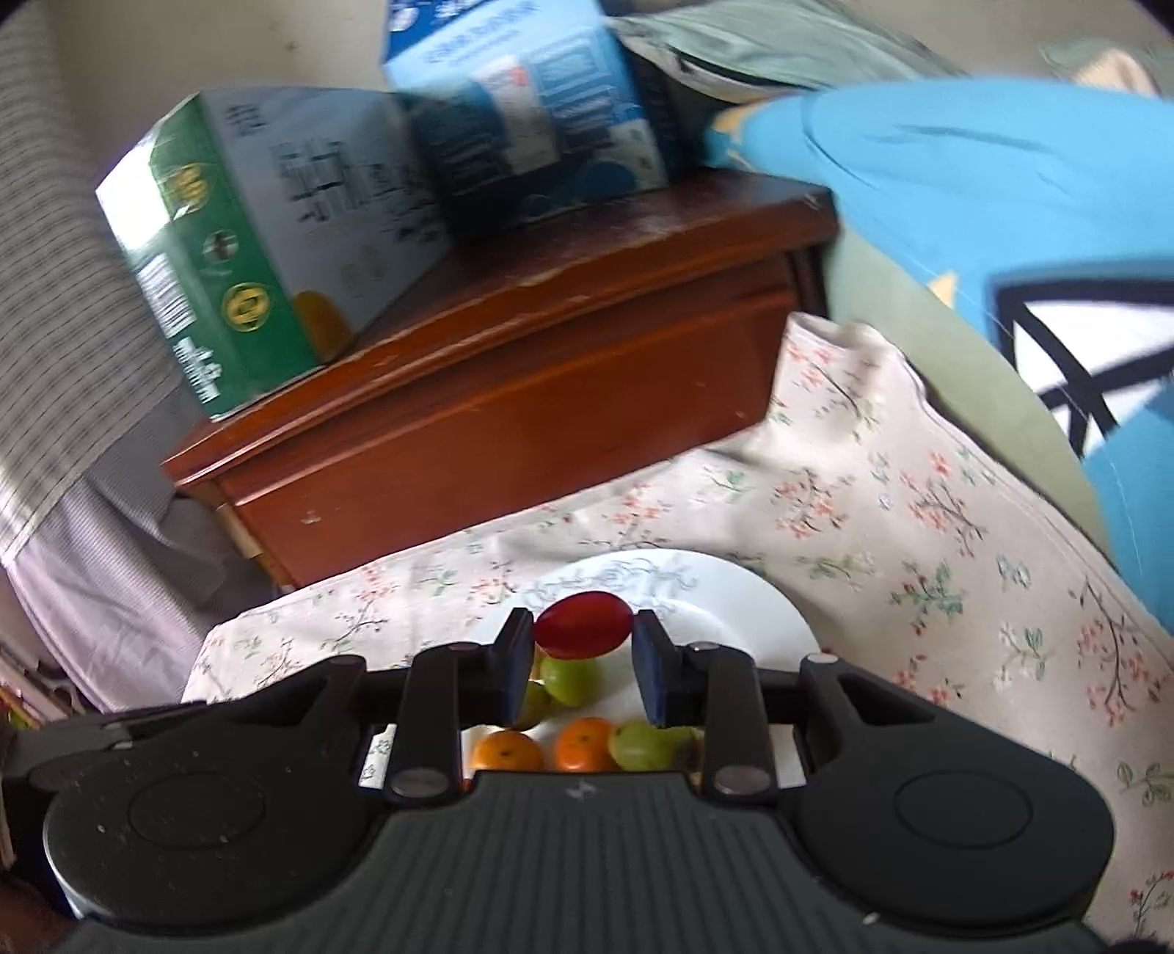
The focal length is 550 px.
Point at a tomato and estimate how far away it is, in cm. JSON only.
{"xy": [585, 624], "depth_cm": 14.1}
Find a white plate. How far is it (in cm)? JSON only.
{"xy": [703, 597], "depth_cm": 28.1}
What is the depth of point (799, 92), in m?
0.28
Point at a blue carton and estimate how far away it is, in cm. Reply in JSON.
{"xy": [532, 114], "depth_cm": 40.9}
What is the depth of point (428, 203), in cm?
48.6
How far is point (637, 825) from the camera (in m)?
0.05
